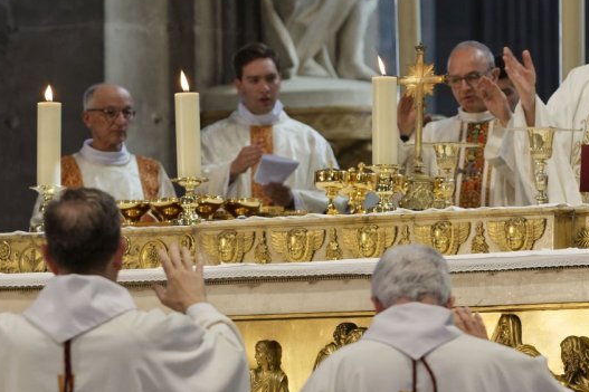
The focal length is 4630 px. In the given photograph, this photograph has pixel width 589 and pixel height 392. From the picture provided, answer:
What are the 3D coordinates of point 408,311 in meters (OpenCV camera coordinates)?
(0.26, 0.26, 10.42)

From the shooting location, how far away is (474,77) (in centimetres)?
1548

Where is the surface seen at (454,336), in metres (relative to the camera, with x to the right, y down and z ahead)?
(0.36, 0.32, 10.45)

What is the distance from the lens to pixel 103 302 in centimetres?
1050

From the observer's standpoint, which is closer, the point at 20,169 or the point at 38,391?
the point at 38,391

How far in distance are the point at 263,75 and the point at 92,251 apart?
300 inches

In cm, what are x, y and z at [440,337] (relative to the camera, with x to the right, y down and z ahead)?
(33, 32, 1040)

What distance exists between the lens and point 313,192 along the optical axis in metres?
17.8

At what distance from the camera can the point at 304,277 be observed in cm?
1396

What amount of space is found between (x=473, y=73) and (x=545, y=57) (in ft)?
76.4

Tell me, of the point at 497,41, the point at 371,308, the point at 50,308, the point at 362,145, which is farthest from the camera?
the point at 497,41

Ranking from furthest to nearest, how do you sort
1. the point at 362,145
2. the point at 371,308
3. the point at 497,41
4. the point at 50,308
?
the point at 497,41 > the point at 362,145 > the point at 371,308 > the point at 50,308

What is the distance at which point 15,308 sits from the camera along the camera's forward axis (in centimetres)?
1491

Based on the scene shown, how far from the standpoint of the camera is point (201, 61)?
75.6 ft

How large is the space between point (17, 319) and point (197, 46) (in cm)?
1245

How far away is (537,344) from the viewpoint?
539 inches

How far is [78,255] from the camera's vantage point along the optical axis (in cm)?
1045

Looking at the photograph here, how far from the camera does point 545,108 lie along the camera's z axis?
49.9 ft

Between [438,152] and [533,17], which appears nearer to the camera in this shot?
[438,152]

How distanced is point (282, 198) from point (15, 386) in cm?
503

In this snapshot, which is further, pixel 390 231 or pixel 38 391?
pixel 390 231

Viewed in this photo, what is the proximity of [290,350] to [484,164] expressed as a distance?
5.63ft

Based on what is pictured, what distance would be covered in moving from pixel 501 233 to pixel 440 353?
3.37 metres
